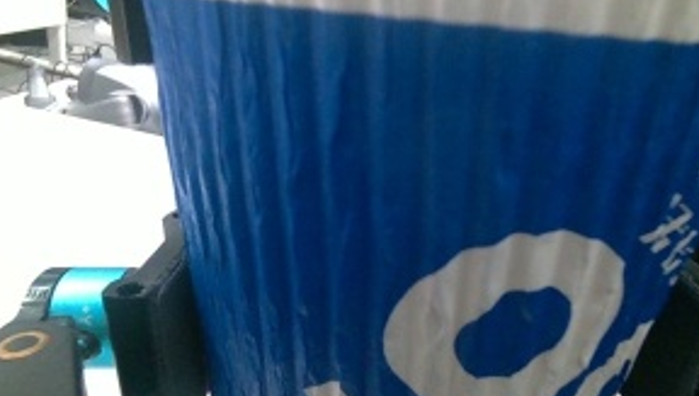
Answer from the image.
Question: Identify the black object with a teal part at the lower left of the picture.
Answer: It looks like a black and teal mechanical part, probably belonging to the gripper.

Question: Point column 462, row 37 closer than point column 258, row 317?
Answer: yep

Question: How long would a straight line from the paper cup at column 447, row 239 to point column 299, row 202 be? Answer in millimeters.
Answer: Around 15 mm, point to point.

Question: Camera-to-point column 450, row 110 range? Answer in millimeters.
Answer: I'd say 44 mm.

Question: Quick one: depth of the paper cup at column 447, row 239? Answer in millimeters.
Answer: It's 50 mm away.

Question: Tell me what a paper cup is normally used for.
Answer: It is normally used for holding a drink.

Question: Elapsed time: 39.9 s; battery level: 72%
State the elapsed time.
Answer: The elapsed time is 39.9 s.

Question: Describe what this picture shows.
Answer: A close-up of a ridged blue and white paper cup between black gripper parts, with a white surface and some blurry grey items behind it.

